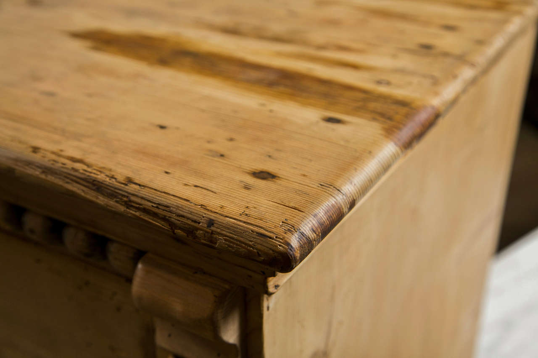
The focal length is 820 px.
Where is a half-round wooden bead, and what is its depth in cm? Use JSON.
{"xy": [83, 242], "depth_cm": 39.8}
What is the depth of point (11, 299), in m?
0.465
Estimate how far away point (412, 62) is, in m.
0.490
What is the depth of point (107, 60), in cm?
48.1
